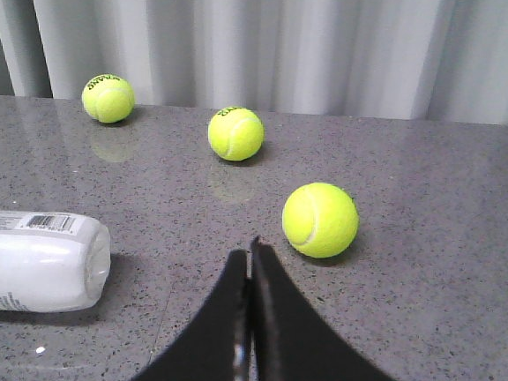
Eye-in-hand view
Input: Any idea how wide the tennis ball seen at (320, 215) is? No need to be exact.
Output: About 7 cm
